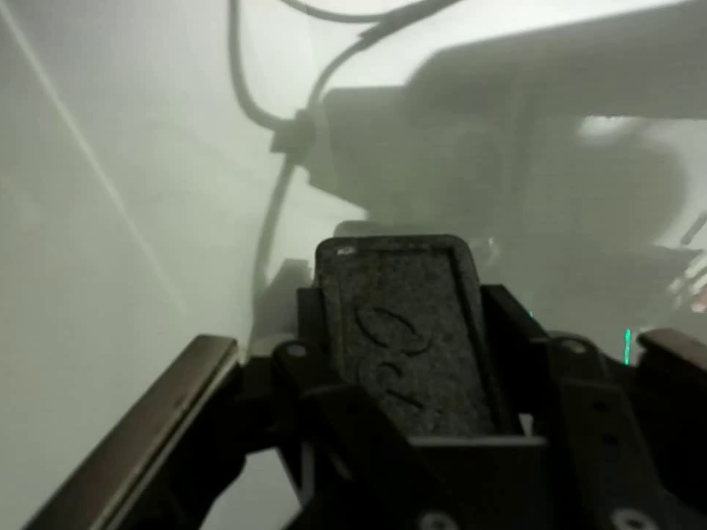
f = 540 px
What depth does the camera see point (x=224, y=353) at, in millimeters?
The camera is 116 millimeters from point (x=224, y=353).

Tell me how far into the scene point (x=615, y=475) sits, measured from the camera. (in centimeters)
Approximately 8.2 centimeters.

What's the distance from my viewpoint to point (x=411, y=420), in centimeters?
Roughly 14.5 centimeters from the viewpoint.

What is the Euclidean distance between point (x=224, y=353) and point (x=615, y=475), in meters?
Estimated: 0.075 meters.

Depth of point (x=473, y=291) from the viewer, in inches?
6.6 inches from the camera.

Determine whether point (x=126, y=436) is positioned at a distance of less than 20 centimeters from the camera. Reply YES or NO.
YES.

